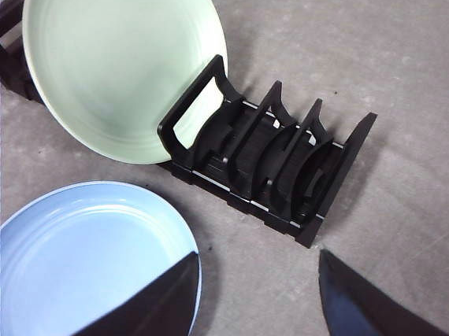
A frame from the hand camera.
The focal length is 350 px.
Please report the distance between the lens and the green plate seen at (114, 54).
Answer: Along the camera's viewing axis, the green plate seen at (114, 54) is 32.8 centimetres out.
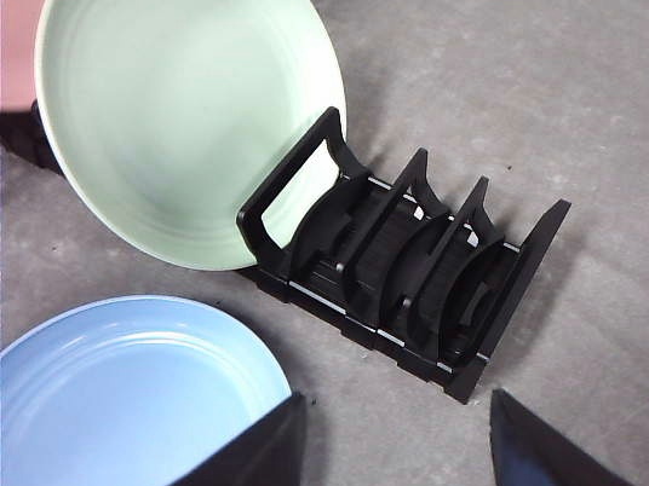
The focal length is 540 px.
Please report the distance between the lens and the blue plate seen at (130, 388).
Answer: Along the camera's viewing axis, the blue plate seen at (130, 388) is 33.4 centimetres out.
